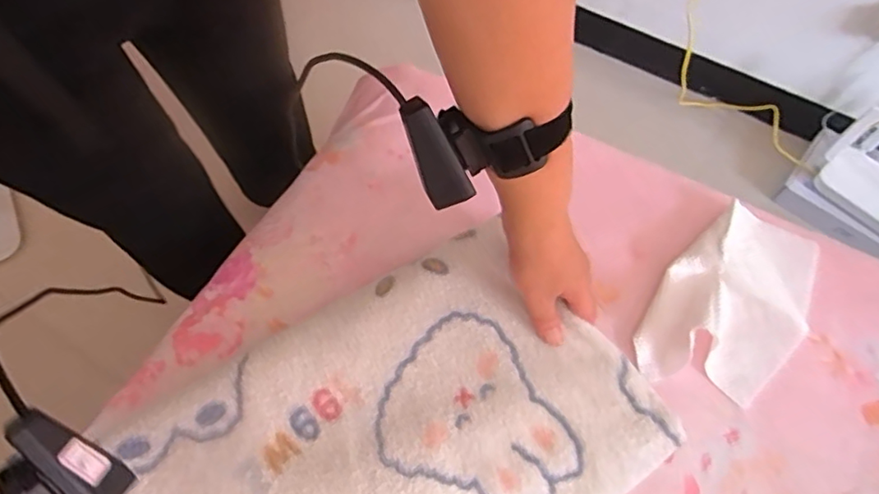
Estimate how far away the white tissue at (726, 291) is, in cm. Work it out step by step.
Edges: (747, 208), (653, 382)
True size ≈ 17.8 cm
Apparent size = √((747 − 653)² + (382 − 208)²) = 198 px
Focal length ≈ 570 px
Distance from the camera = focal length × true size / apparent size = 570 × 17.8 / 198 = 51.2 cm
